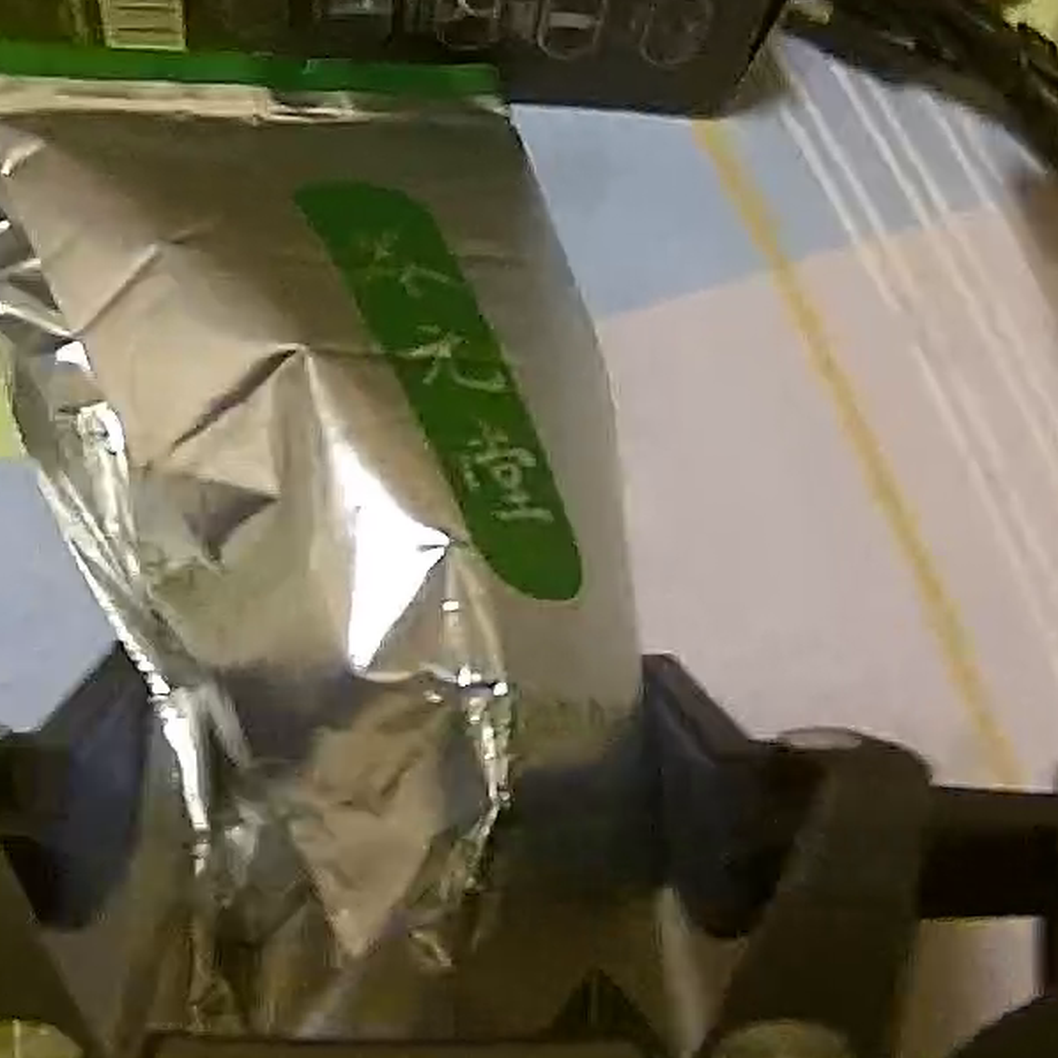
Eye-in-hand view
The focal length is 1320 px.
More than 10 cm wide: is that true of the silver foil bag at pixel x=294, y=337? nope
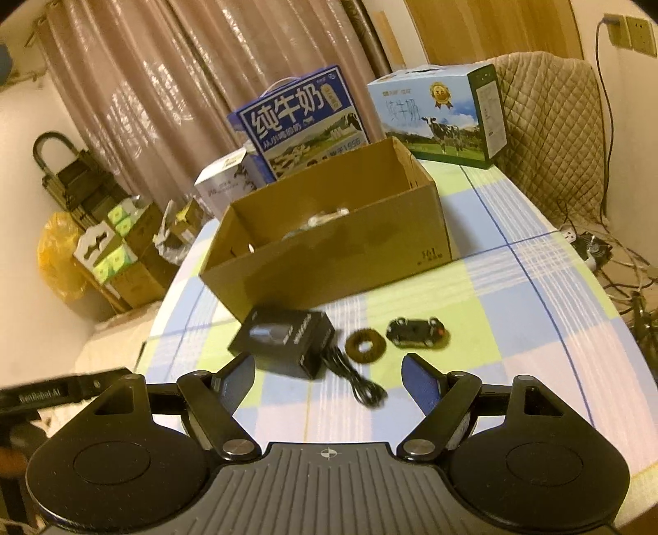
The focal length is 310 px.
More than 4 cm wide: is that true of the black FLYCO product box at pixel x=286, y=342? yep
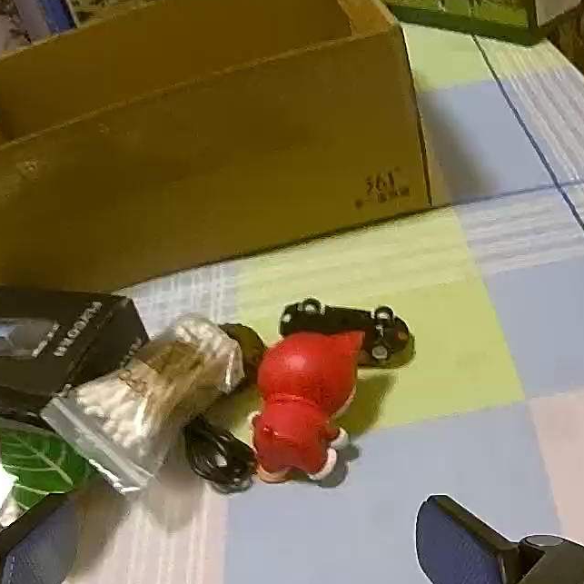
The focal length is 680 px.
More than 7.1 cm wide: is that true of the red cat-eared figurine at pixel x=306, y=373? nope
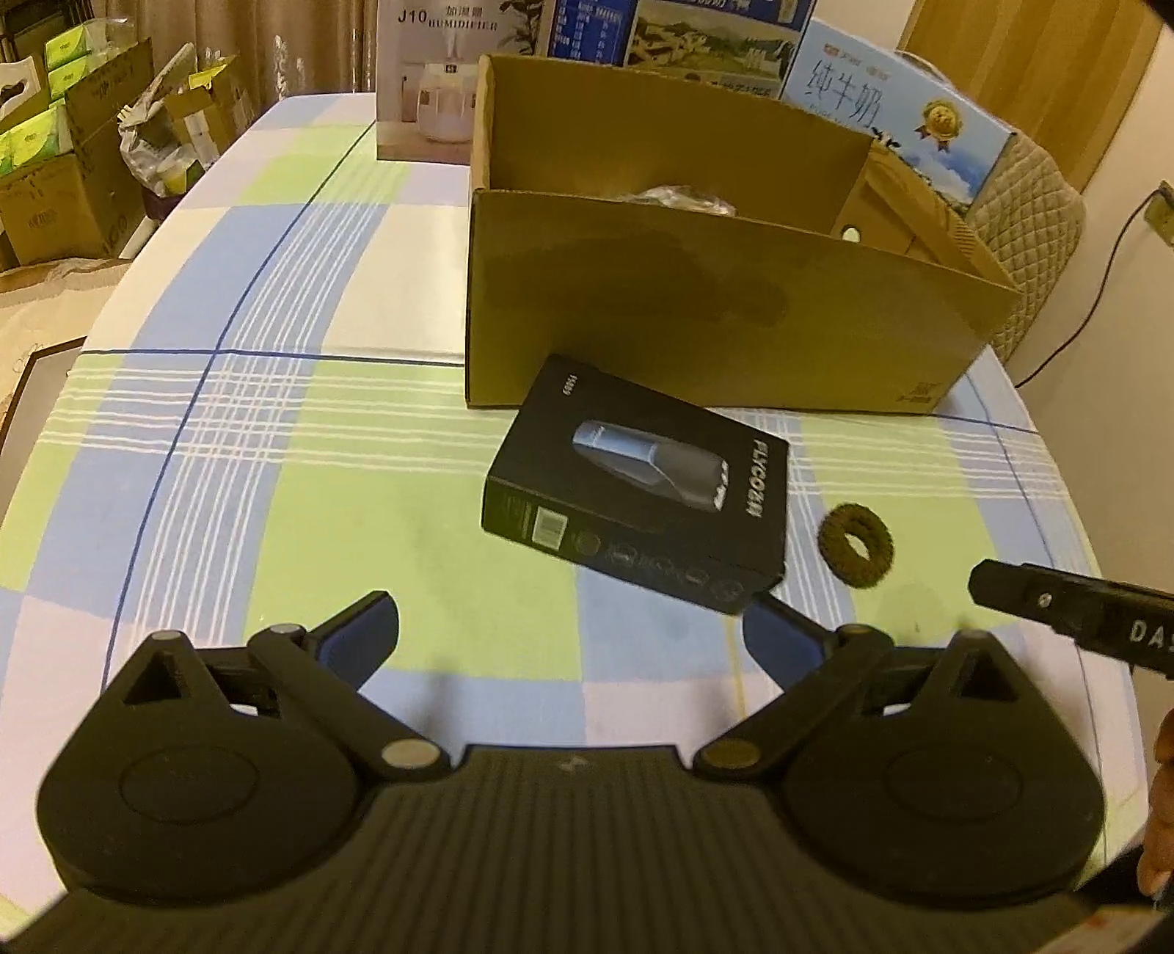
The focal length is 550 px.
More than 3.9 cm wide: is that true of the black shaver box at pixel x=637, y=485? yep
